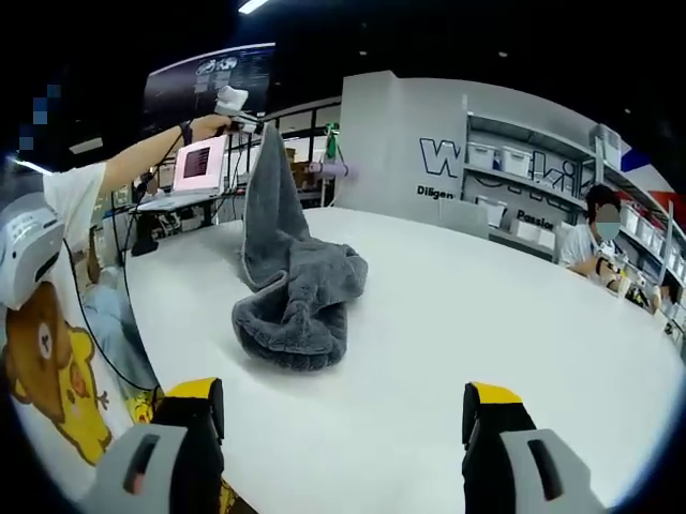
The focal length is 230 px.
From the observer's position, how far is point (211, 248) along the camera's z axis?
1.799ft

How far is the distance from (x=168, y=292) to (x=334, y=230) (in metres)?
0.59

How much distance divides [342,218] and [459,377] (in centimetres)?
91.8

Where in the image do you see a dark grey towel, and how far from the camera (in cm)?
[293, 290], 22.6 cm

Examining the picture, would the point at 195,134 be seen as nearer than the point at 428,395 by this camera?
No

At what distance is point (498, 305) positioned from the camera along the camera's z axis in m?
0.36

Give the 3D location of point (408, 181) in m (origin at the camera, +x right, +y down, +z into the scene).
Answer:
(0.774, -1.127, 2.490)

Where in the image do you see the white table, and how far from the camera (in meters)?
[482, 321], 0.312 meters

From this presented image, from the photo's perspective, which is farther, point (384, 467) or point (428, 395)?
point (428, 395)

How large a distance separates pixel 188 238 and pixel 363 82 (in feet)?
9.96

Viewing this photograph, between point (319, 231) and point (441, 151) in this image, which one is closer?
point (319, 231)

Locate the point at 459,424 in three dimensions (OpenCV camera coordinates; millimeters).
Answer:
(105, 137, 155)

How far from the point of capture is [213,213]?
85.0 centimetres

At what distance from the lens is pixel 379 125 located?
2.39 m

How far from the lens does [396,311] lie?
336mm

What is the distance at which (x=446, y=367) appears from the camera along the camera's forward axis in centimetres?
22.6

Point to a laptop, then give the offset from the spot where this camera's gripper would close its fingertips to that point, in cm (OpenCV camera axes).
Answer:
(192, 171), offset (-63.1, -47.6, 57.2)

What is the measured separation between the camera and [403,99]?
211.5 cm

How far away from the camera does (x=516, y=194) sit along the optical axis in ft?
6.19

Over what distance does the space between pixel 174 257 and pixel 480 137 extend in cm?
286.8
